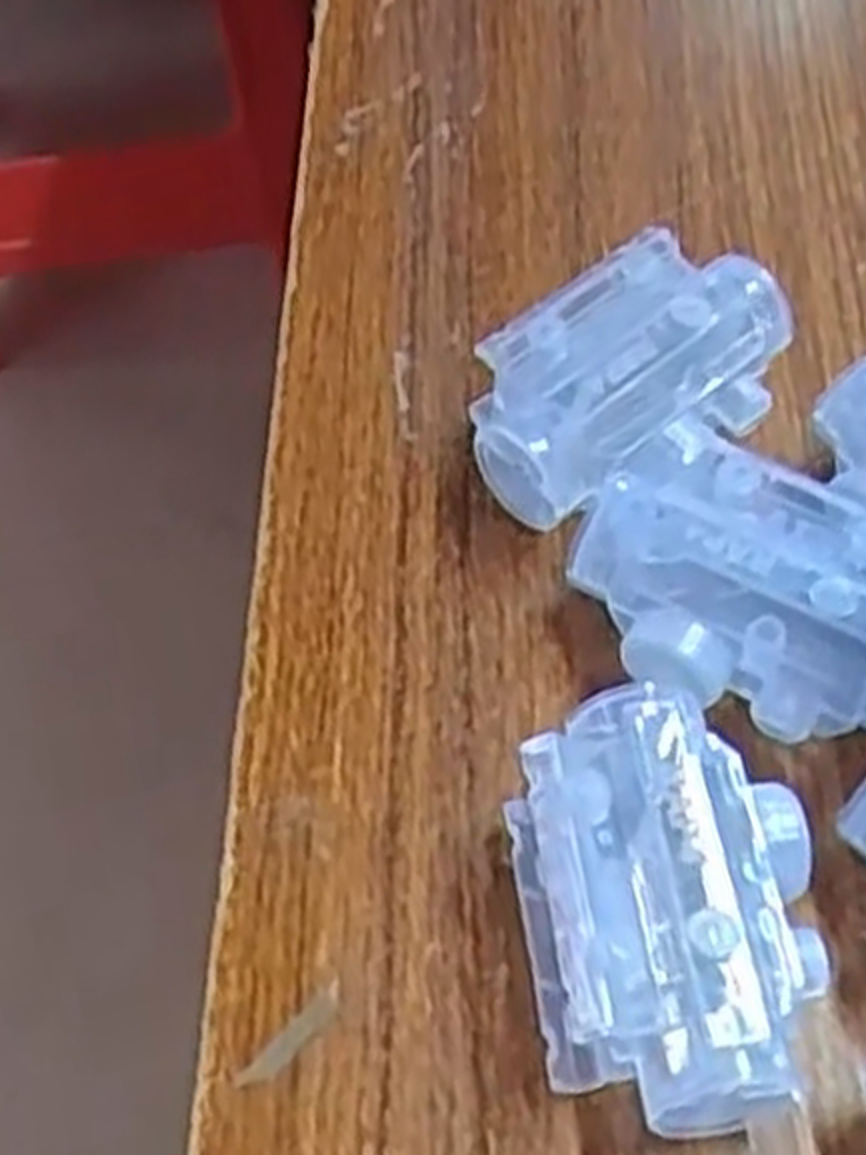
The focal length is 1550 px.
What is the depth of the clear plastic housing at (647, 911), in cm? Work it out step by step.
Edges: (633, 684), (707, 1137)
Actual size ~ 7.5 cm
Size in the image = sqrt((707 - 633)**2 + (1137 - 684)**2) = 459 px
Distance = focal length * actual size / size in the image = 1550 * 7.5 / 459 = 25.3 cm
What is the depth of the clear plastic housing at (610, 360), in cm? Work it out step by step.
Edges: (481, 478), (777, 282)
Actual size ~ 7.1 cm
Size in the image = sqrt((777 - 481)**2 + (478 - 282)**2) = 355 px
Distance = focal length * actual size / size in the image = 1550 * 7.1 / 355 = 31.0 cm
